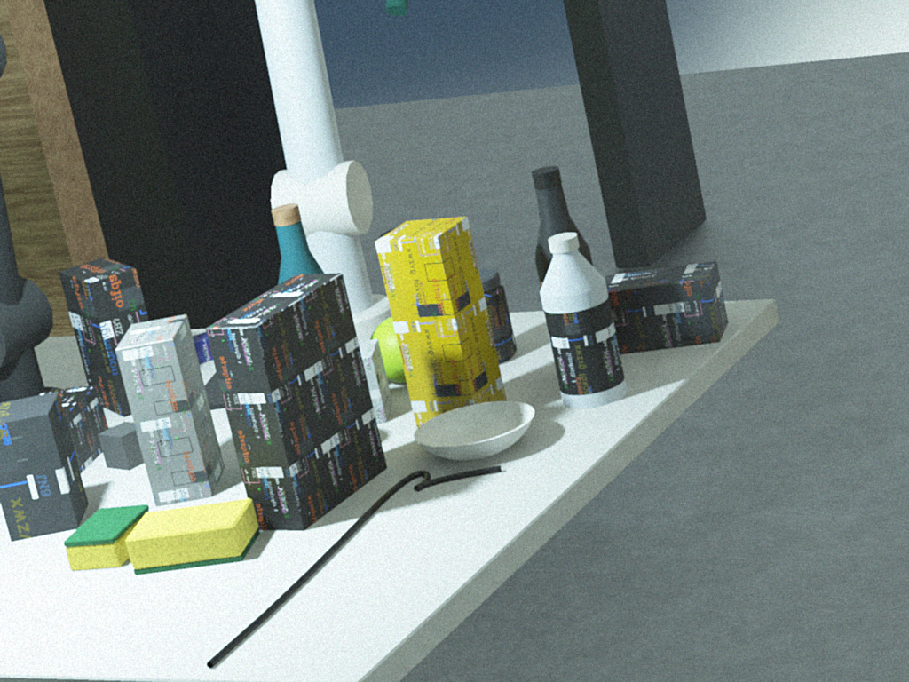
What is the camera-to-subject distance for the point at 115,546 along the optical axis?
2591 millimetres

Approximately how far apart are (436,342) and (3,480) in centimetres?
46.6

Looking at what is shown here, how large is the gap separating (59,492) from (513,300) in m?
3.043

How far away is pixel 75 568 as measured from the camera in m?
2.612

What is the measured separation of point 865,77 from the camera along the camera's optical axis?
7.064 metres

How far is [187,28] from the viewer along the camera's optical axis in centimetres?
539.7

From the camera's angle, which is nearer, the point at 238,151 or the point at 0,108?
the point at 0,108

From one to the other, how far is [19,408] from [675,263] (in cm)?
313.5

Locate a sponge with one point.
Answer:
[193, 536]

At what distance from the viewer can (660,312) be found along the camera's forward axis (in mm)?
2890

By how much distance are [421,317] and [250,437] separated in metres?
0.271

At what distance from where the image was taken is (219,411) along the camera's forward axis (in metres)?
3.029

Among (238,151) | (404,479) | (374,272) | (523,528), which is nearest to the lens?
(523,528)

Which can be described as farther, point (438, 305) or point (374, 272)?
point (374, 272)

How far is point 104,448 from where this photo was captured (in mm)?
2906

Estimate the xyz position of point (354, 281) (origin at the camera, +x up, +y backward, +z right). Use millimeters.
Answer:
(71, -3165, -119)

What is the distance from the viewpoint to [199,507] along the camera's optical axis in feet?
8.535

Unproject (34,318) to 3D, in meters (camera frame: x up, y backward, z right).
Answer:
(0.026, -3.068, -0.484)
